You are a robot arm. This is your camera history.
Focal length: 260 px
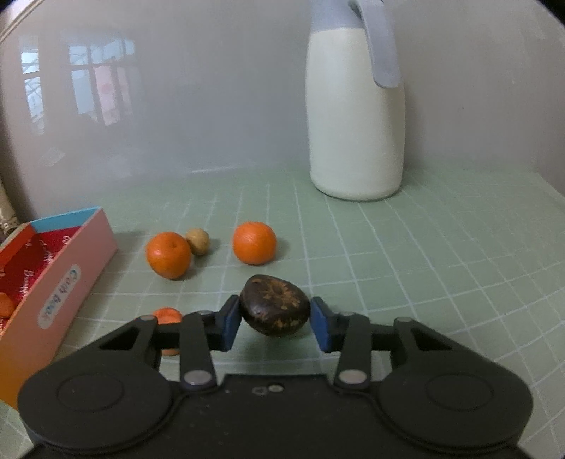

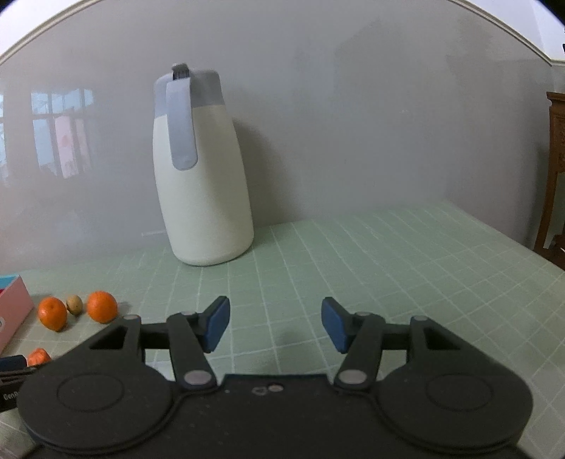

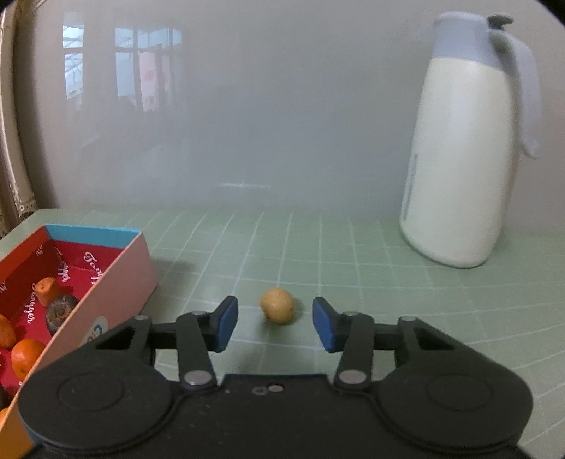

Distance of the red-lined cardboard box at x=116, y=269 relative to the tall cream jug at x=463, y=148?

297 millimetres

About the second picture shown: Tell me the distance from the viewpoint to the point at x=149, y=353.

202 millimetres

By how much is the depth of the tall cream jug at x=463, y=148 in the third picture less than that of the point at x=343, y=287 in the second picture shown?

98 millimetres

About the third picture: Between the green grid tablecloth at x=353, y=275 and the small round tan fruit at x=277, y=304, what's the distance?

89 millimetres

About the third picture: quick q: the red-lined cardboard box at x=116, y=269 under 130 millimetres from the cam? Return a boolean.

false

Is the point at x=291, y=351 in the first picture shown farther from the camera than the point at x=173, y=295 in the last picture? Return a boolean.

false

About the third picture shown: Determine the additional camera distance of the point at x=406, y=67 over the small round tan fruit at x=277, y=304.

67 millimetres

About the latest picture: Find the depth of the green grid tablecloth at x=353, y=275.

234 millimetres

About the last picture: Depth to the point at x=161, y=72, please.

297 millimetres

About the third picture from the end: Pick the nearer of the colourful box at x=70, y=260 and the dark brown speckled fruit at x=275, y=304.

the dark brown speckled fruit

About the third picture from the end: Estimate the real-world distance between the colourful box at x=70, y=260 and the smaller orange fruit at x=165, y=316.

126 millimetres

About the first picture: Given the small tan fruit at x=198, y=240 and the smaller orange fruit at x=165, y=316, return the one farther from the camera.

the small tan fruit

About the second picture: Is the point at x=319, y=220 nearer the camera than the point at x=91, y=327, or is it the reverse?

the point at x=91, y=327

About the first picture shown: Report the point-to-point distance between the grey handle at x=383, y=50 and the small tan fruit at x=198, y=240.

247 millimetres

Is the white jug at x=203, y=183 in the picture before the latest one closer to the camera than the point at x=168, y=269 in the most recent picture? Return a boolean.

false

